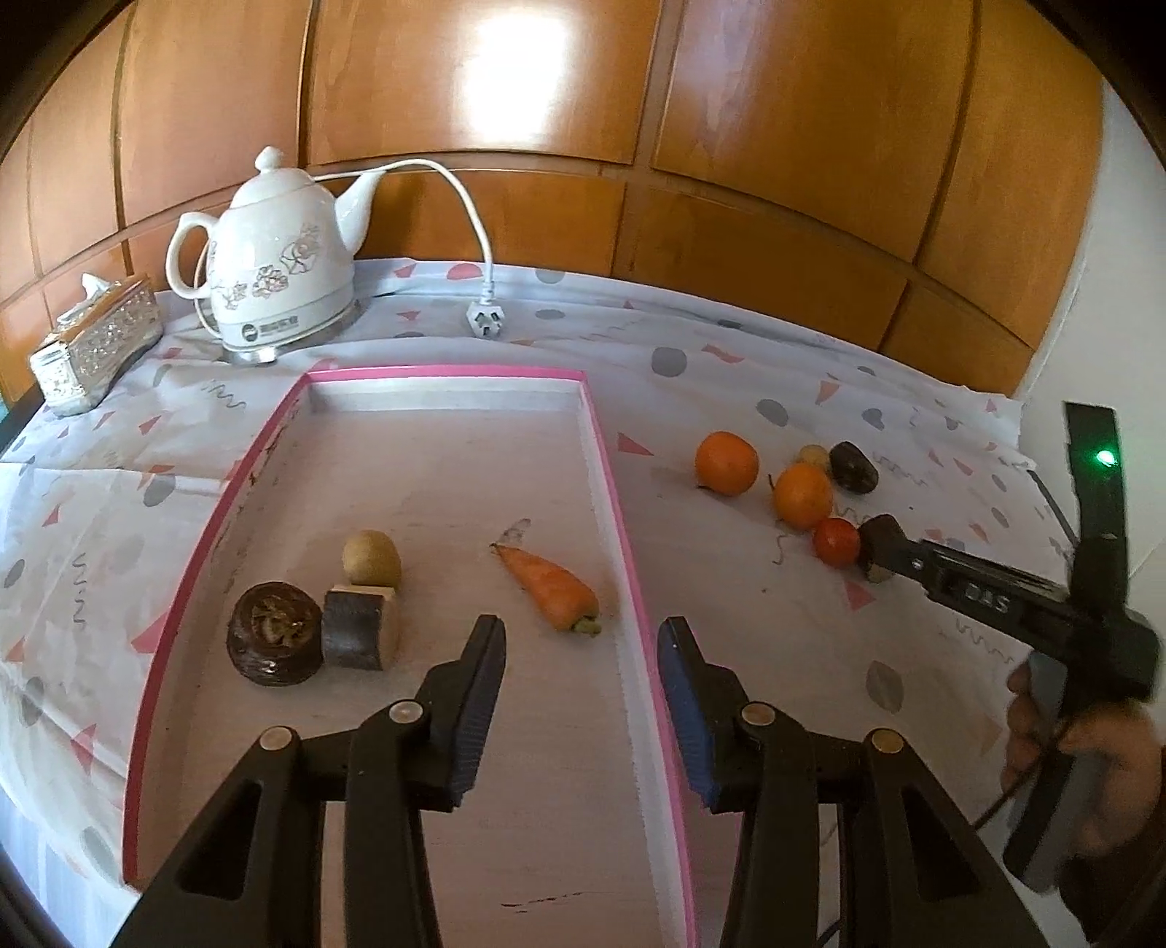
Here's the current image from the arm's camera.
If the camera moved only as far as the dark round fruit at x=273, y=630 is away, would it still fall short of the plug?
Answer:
yes
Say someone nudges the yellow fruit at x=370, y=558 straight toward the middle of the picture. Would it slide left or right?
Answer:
right
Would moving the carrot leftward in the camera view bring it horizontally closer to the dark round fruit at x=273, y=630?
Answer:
yes
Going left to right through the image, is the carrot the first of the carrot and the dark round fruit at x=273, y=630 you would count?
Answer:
no
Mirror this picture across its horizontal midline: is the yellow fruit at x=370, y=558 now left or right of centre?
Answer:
left
